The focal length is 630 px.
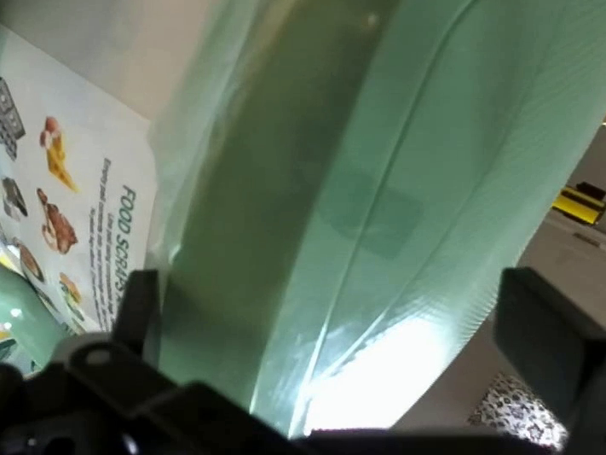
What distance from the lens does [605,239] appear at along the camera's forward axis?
9.902 feet

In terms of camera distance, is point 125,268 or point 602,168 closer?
point 125,268

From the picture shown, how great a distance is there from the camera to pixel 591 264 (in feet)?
9.382

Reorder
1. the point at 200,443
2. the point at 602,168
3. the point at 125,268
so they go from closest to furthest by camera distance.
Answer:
the point at 200,443 → the point at 125,268 → the point at 602,168

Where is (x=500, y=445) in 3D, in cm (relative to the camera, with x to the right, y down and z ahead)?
(2.9, 3.2, 9.9)

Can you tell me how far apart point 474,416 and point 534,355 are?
191.0 cm

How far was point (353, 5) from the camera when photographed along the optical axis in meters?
0.122

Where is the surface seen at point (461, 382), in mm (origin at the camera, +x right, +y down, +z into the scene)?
(478, 474, 2022)

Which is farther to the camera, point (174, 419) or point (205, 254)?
point (205, 254)

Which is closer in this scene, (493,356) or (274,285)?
(274,285)

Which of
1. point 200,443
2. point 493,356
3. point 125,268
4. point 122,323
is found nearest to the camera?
point 200,443

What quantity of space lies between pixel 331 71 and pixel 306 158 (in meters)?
0.018

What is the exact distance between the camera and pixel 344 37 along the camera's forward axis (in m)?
0.124

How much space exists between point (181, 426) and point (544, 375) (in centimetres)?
9.1

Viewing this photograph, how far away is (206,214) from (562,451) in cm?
8.2

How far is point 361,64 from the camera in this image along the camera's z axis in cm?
12.4

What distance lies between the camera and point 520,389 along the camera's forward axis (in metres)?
1.983

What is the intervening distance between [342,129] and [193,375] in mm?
70

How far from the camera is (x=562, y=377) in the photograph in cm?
14.0

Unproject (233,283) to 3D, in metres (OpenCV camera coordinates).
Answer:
(-0.016, 0.013, 0.141)

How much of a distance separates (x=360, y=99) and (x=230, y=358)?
2.63 inches

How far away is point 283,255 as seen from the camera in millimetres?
136

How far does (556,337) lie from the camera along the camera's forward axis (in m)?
0.142
